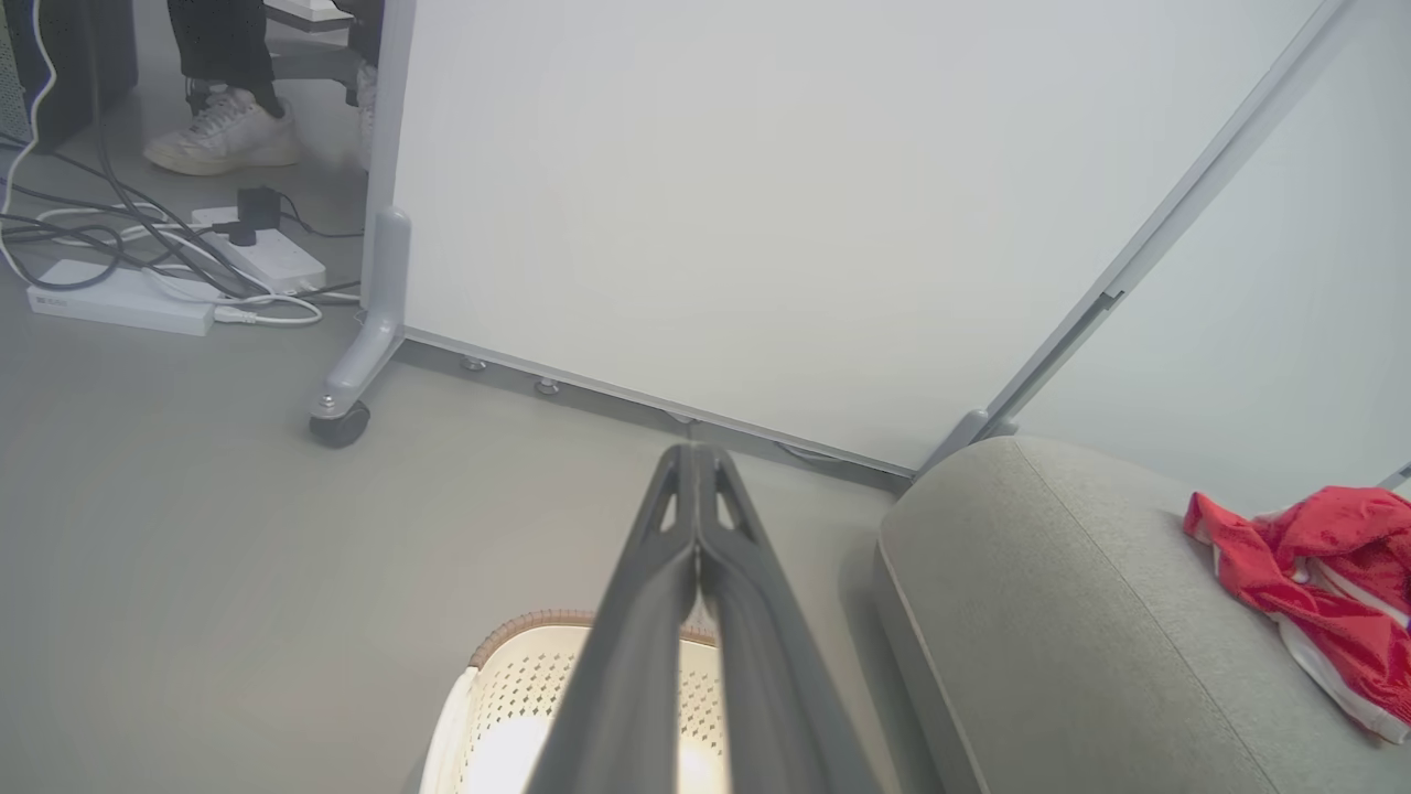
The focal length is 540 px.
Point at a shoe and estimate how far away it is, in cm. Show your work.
Location: (237, 139)
Endpoints: (150, 141), (294, 122)
Size in the image = √((294 - 150)² + (141 - 122)²) = 145 px
True size ≈ 24.4 cm
Depth = focal length × true size / size in the image = 540 × 24.4 / 145 = 90.9 cm
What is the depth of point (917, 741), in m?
0.592
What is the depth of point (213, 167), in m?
0.956
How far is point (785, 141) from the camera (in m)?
0.610
